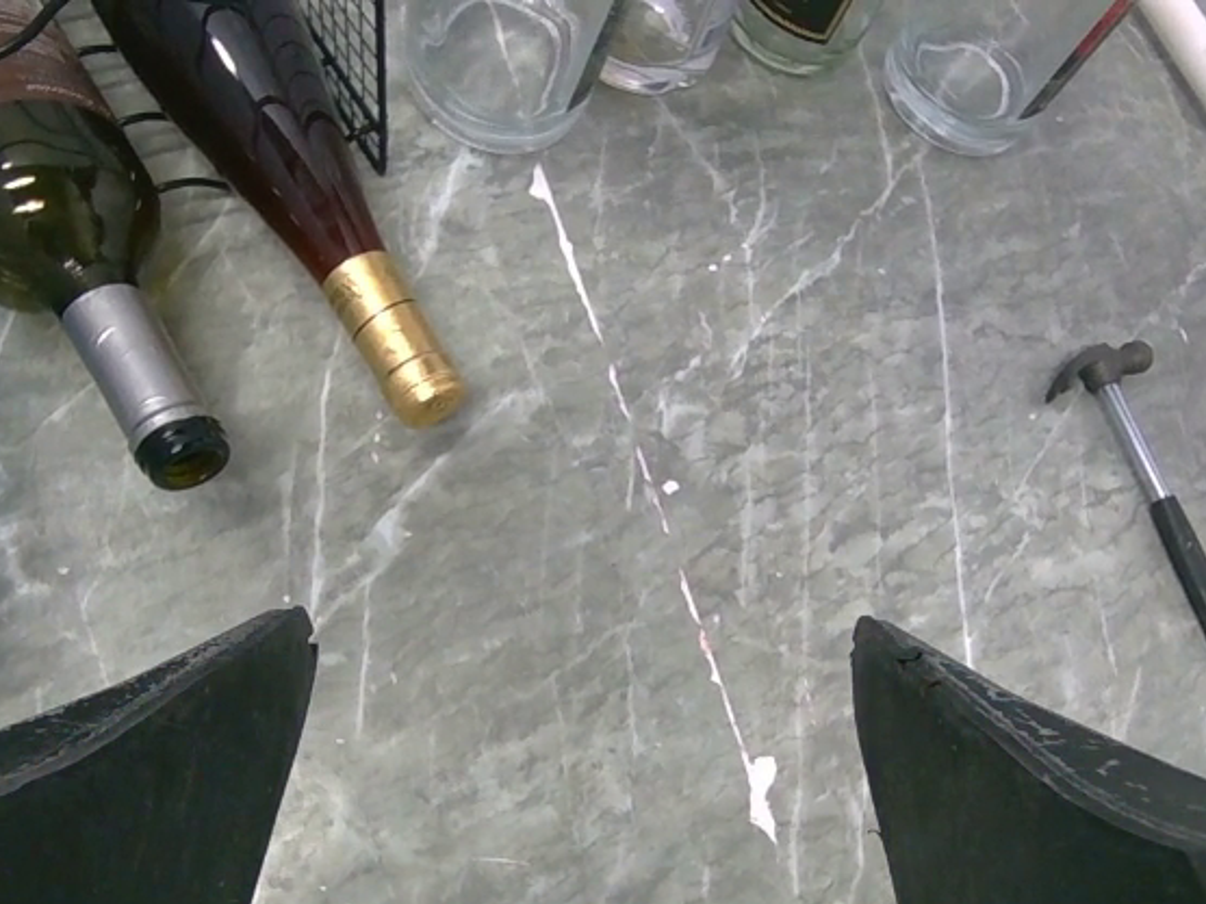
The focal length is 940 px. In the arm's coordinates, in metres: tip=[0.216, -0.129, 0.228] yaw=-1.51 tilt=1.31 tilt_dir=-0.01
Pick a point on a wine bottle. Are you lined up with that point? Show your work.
Wine bottle: pixel (22, 174)
Going straight down, the gripper lands at: (448, 802)
Error right in the image ≈ -0.164 m
Error up in the image ≈ 0.183 m
Image right, in the arm's axes = (cos(yaw), sin(yaw)) = (cos(-1.51), sin(-1.51)) = (0.061, -0.998)
Image up, in the arm's axes = (-sin(yaw), cos(yaw)) = (0.998, 0.061)
Move = error right * image right + error up * image up = -0.164 * (0.061, -0.998) + 0.183 * (0.998, 0.061) = (0.173, 0.175) m
Goal = tip + move = (0.216, -0.129) + (0.173, 0.175) = (0.389, 0.046) m
Length of the move = sqrt(0.173^2 + 0.175^2) = 0.246 m
Lined up (within 0.02 m)? 0.246 >= 0.02, so no
